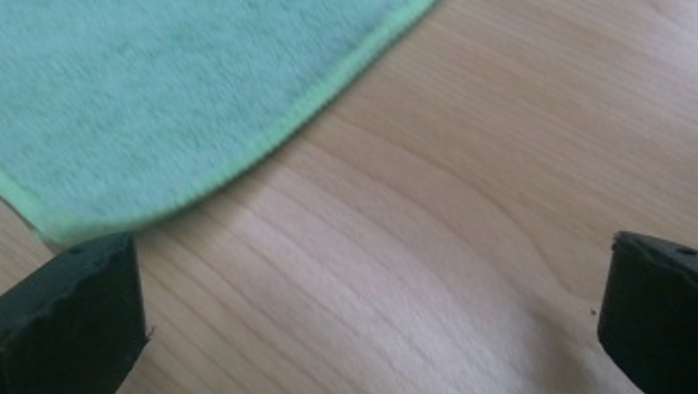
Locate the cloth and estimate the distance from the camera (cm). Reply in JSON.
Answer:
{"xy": [133, 71], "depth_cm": 15.2}

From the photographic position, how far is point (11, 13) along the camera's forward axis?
0.17 metres

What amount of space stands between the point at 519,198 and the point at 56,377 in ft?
0.36

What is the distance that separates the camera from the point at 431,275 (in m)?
0.12

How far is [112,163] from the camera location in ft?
0.44

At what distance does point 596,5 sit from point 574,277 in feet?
0.33

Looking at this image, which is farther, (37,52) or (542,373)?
(37,52)

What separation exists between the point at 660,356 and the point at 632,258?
0.051 feet

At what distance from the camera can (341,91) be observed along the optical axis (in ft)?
0.48

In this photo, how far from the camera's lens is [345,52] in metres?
0.15

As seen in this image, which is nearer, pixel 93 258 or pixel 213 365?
pixel 93 258

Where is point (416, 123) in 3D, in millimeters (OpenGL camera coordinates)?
(20, 22, -139)

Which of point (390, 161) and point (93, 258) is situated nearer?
point (93, 258)

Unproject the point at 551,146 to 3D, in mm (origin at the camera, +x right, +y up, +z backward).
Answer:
(57, 14, -134)

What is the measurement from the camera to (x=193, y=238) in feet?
0.40

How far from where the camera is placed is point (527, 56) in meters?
0.15

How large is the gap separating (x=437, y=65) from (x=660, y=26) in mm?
74

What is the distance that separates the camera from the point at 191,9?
167mm
